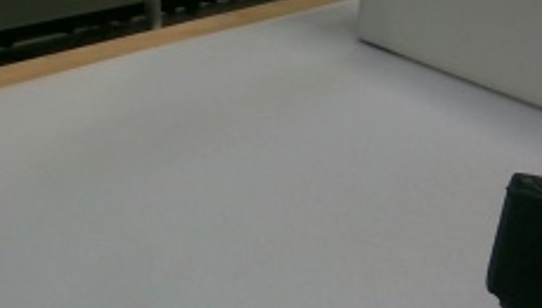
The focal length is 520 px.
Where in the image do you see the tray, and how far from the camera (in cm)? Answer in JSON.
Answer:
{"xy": [540, 17], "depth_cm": 39.5}

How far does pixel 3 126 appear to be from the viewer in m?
0.352

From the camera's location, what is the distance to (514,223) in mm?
90

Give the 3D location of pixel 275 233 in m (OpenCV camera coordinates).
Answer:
(0.002, 0.042, 0.277)

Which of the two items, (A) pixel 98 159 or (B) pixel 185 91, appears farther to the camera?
(B) pixel 185 91

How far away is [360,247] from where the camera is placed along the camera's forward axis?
27.3 cm

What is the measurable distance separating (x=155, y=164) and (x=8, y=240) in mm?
103

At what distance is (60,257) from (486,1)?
0.358m

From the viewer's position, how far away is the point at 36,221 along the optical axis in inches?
10.57

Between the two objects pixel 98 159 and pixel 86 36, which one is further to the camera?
pixel 86 36

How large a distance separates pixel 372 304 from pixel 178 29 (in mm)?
445

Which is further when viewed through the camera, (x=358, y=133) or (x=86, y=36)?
(x=86, y=36)

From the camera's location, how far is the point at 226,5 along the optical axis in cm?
271.2

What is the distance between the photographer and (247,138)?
1.181 feet

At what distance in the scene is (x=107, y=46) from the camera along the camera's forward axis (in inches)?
21.42

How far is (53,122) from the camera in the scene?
0.363m

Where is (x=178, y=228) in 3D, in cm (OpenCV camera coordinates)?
(-5.0, 4.0, 27.4)

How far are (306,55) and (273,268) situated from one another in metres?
0.284
